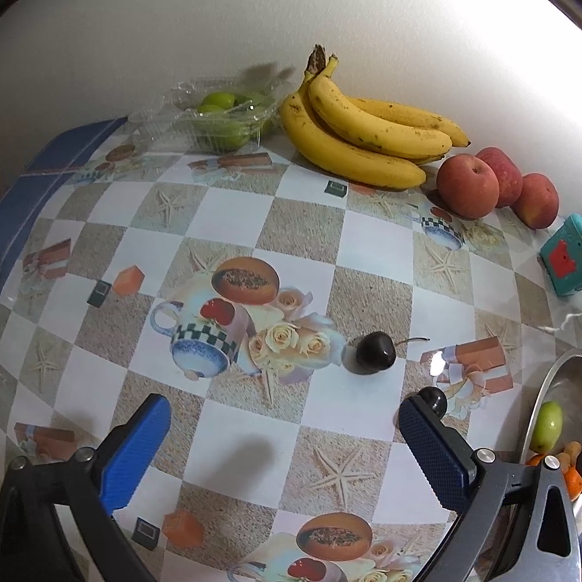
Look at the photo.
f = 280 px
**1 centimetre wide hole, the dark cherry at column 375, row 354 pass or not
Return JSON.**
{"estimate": false}

